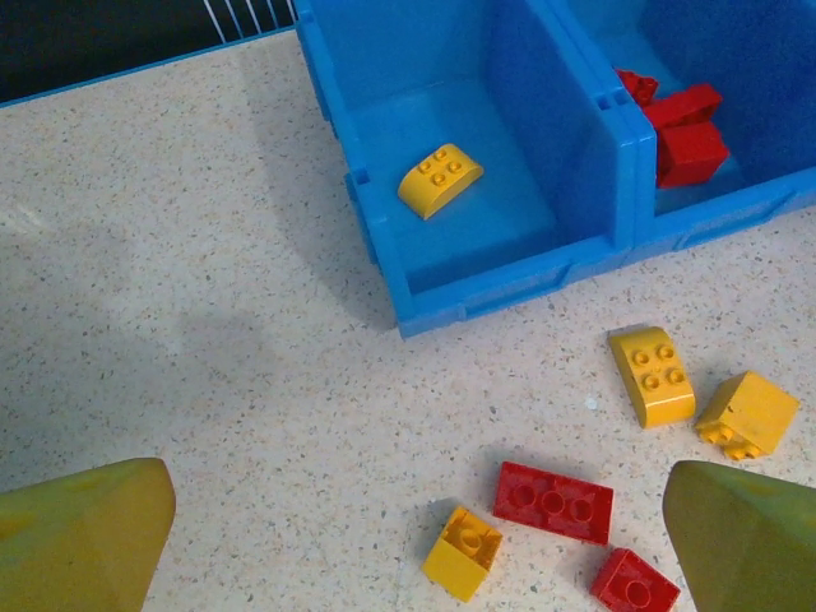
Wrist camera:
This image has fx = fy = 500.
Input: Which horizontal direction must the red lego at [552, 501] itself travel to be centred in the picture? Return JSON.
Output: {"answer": "left"}
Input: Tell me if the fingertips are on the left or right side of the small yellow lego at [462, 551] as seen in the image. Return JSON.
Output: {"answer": "left"}
